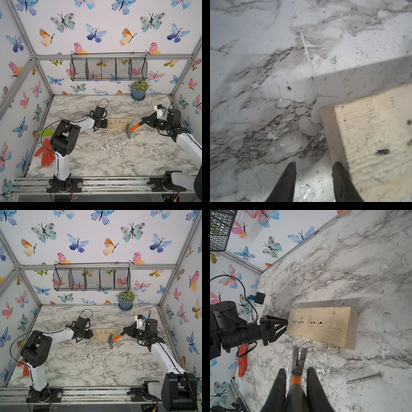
the block near column 323, row 327 depth - 26.5 centimetres
range to the nail near column 295, row 322 - 33.6 centimetres
point column 216, row 300 z distance from camera - 64.1 centimetres
